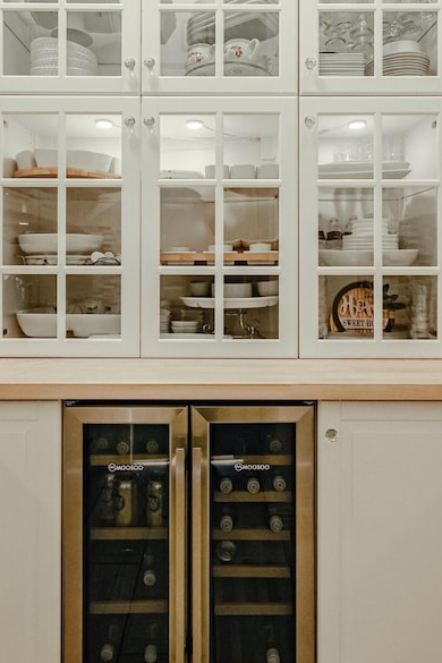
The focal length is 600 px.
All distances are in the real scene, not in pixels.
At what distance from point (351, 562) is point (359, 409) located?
0.36 meters

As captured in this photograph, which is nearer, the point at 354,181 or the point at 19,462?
the point at 19,462

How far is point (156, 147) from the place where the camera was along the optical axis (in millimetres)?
1727

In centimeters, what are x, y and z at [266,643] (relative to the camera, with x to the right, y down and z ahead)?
(11, 75, 158)

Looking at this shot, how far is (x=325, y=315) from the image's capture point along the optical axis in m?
1.84

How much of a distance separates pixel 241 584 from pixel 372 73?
4.78 feet

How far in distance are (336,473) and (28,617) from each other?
798mm

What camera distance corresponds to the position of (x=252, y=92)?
171 centimetres

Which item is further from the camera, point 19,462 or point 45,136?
point 45,136

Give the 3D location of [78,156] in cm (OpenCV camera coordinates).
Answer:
(-43, -53, 174)

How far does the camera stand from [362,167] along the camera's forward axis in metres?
1.75

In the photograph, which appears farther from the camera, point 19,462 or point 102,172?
point 102,172

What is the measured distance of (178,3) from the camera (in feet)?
5.54

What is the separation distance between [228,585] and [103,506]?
1.19 ft

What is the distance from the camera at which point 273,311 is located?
1.81 m

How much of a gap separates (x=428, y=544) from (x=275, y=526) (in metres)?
0.36

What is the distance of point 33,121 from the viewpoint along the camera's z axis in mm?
1732

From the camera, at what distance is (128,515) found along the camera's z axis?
153cm

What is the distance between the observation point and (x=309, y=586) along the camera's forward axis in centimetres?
154

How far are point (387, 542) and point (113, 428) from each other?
705 millimetres

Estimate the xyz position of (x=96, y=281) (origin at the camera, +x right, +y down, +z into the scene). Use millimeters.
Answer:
(-378, -155, 1812)
